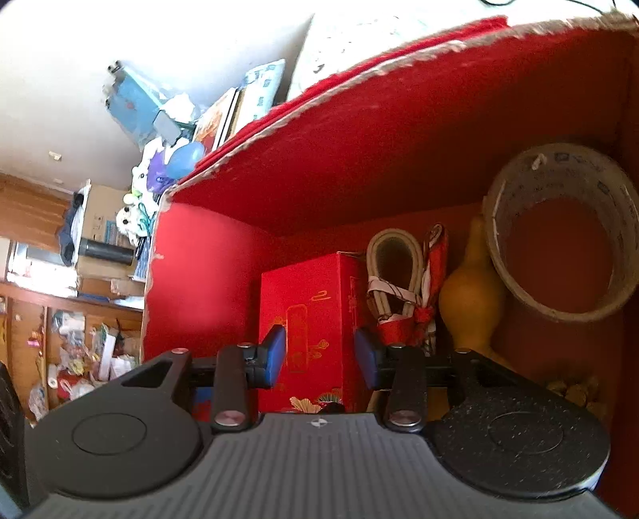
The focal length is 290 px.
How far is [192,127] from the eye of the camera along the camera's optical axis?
0.60 metres

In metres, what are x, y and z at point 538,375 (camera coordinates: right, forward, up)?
(0.118, 0.121, -0.064)

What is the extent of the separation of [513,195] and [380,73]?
90mm

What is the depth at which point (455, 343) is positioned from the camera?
0.14 metres

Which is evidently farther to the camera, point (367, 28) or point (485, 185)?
point (367, 28)

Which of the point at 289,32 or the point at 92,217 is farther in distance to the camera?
the point at 92,217

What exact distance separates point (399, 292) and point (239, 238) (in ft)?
0.51

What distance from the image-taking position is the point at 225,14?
397 millimetres

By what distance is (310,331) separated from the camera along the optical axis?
0.611 feet

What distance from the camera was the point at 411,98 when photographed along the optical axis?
0.10 m

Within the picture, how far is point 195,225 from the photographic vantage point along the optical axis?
221mm

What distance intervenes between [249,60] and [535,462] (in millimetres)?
704

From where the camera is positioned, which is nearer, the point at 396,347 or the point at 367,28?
the point at 396,347

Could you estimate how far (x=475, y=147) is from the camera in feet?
0.39

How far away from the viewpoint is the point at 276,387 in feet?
0.64

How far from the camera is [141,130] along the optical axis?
0.65m

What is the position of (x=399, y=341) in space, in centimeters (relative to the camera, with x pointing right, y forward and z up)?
(4.0, 14.6, -4.3)

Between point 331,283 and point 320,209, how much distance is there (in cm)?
6.0

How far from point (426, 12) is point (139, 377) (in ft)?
1.28

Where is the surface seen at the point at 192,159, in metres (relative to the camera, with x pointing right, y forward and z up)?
(-0.208, 0.431, 0.160)

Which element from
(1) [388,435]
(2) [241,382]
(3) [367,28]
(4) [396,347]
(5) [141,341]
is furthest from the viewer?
(3) [367,28]

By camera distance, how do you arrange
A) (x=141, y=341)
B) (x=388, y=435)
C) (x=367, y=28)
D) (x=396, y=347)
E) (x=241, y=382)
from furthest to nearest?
1. (x=367, y=28)
2. (x=141, y=341)
3. (x=396, y=347)
4. (x=241, y=382)
5. (x=388, y=435)

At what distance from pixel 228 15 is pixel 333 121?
0.52m
